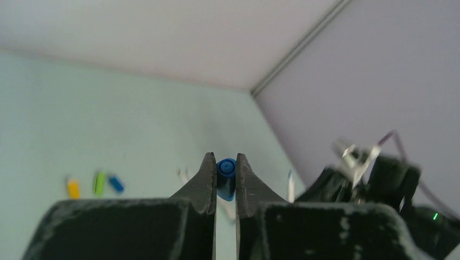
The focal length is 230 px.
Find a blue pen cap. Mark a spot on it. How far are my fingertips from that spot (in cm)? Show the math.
Where the fingertips would meet: at (227, 158), depth ≈ 14.9 cm
Blue pen cap: at (227, 164), depth ≈ 12.2 cm
Ahead = object depth - fingertip depth = 12.2 - 14.9 = -2.7 cm
Right of the fingertips ≈ 0.0 cm
Down from the fingertips ≈ 0.0 cm
Straight-line distance = sqrt(ahead^2 + right^2 + down^2) = sqrt((-2.7)^2 + 0.0^2 + 0.0^2) = 2.7 cm
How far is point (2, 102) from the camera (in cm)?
38.5
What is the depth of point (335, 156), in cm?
79.1
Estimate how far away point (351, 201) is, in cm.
38.6
